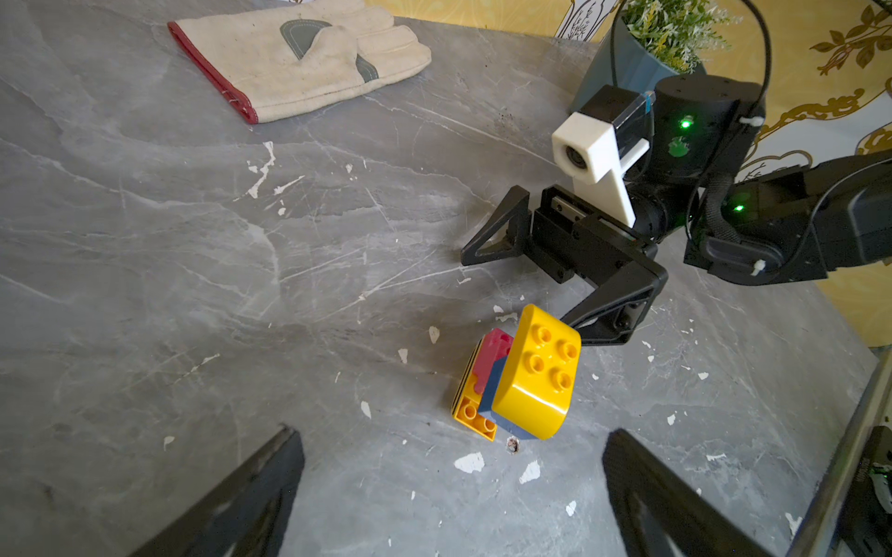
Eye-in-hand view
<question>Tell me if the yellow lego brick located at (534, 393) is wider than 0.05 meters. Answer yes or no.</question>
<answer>no</answer>
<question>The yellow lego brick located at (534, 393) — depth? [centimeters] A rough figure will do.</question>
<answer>16 centimeters</answer>
